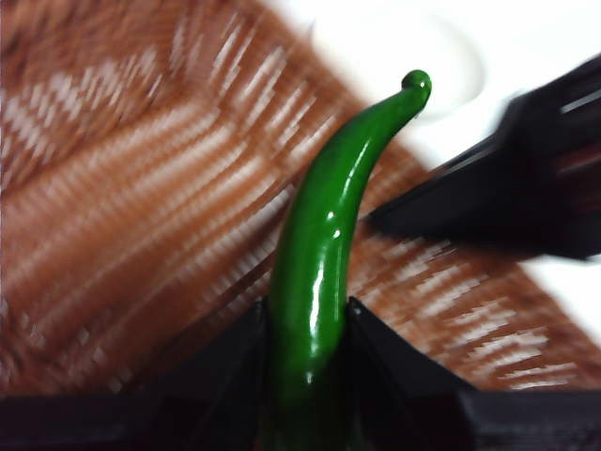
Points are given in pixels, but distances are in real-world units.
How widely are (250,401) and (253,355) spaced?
0.035 ft

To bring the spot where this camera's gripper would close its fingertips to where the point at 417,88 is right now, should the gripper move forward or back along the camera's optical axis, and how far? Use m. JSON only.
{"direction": "forward", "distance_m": 0.046}

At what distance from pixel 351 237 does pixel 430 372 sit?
0.052 metres

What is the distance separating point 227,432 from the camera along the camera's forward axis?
0.277 feet

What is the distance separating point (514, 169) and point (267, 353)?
0.117 metres

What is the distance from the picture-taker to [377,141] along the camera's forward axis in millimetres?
144

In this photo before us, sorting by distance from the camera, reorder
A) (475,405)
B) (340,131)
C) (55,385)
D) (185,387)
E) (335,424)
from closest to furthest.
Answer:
(475,405) → (185,387) → (335,424) → (340,131) → (55,385)

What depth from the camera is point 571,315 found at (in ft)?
0.675

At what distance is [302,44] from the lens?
212 millimetres

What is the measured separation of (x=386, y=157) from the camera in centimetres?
21.3

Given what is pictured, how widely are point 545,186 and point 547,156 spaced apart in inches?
0.44

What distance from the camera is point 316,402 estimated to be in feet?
0.339

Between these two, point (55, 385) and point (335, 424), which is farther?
point (55, 385)

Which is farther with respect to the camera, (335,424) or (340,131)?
(340,131)

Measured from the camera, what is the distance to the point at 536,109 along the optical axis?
155 millimetres

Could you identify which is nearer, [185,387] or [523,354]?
[185,387]

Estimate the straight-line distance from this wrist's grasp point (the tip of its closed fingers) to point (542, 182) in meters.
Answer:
0.099

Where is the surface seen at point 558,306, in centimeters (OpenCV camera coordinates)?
(12.0, 3.9, 20.6)

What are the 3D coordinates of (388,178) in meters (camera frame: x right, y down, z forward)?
(0.041, -0.024, 0.217)

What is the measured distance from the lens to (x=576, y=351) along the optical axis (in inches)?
8.33

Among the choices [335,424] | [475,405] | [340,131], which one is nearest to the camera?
[475,405]

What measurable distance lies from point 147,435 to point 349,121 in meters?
0.120

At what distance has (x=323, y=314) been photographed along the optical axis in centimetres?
11.2

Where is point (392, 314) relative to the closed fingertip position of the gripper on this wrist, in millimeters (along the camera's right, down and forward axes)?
(47, 22, 104)

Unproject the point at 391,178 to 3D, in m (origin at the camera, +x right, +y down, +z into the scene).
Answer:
(0.042, -0.024, 0.216)

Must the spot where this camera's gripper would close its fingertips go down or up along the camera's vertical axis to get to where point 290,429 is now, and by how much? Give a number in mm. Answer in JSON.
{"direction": "down", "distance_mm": 21}

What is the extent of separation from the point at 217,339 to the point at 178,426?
41 mm
